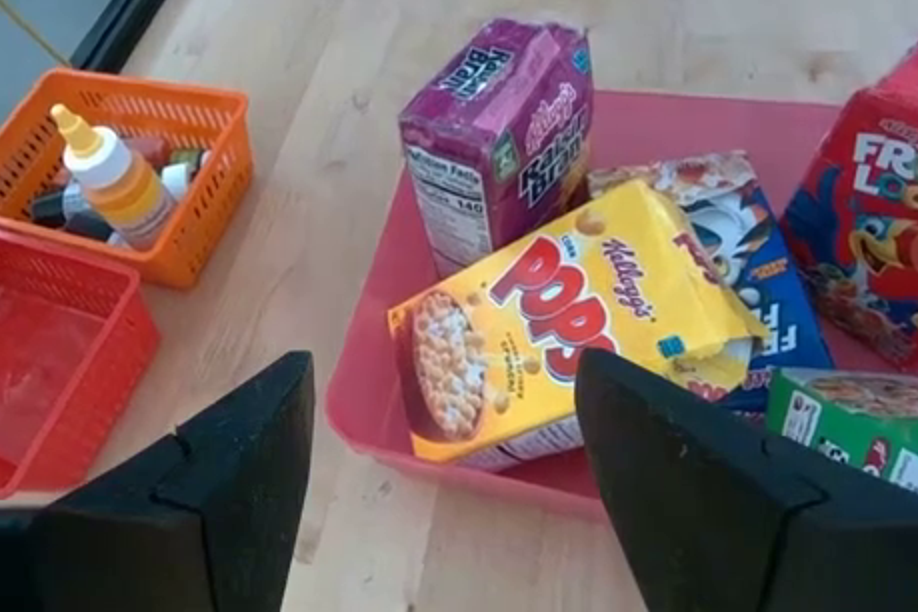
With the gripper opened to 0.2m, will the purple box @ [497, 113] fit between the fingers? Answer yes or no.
yes
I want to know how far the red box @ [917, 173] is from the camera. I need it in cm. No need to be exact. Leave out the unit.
21
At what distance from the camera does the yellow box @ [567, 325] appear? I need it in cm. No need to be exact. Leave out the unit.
23
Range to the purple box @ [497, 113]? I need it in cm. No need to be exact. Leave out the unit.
23
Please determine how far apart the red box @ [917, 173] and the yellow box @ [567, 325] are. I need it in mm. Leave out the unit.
123
